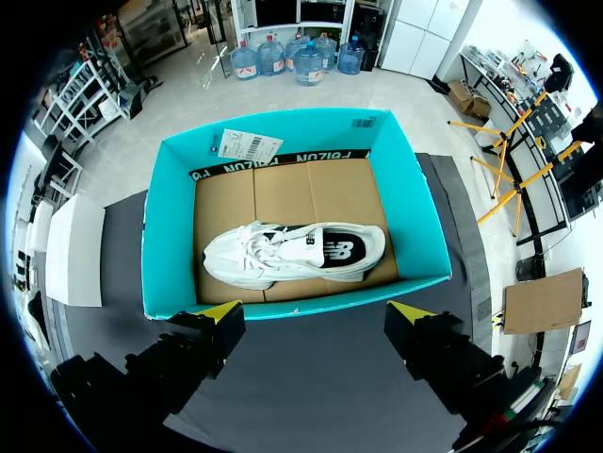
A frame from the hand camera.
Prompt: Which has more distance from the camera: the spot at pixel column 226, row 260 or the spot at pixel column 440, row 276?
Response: The spot at pixel column 226, row 260

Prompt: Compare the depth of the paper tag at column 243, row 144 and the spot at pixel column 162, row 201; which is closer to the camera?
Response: The spot at pixel column 162, row 201

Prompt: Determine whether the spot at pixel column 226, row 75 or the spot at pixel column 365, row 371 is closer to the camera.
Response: The spot at pixel column 365, row 371

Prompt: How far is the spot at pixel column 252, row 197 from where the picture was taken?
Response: 14.8 inches

